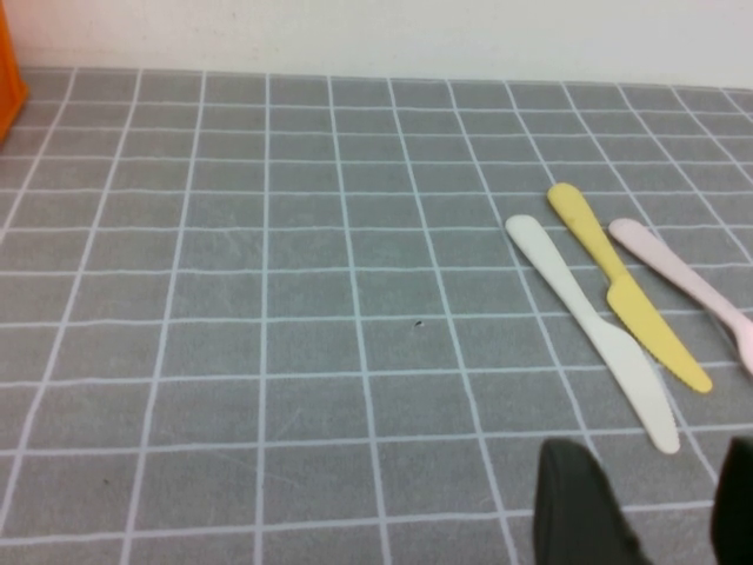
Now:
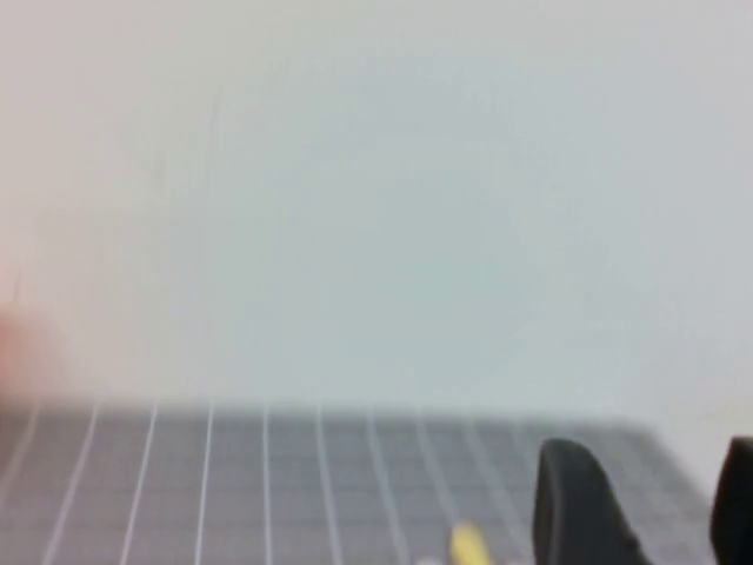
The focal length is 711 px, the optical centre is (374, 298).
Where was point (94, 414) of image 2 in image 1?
[139, 82]
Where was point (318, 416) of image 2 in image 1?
[388, 85]
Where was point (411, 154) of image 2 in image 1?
out of view
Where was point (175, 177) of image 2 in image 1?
out of view
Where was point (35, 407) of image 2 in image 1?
[74, 74]
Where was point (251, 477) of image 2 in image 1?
[317, 144]
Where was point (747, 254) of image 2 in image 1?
out of view
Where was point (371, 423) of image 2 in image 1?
[449, 93]
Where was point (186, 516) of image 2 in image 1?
[250, 179]
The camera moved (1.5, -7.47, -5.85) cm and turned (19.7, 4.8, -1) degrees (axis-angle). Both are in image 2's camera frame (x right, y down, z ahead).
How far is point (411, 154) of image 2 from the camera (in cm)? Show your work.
Match in image 1: out of view, so can't triangulate
Estimated depth ≈ 57.1 cm
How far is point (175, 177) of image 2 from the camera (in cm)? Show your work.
Match in image 1: out of view, so can't triangulate
Estimated depth ≈ 55.4 cm
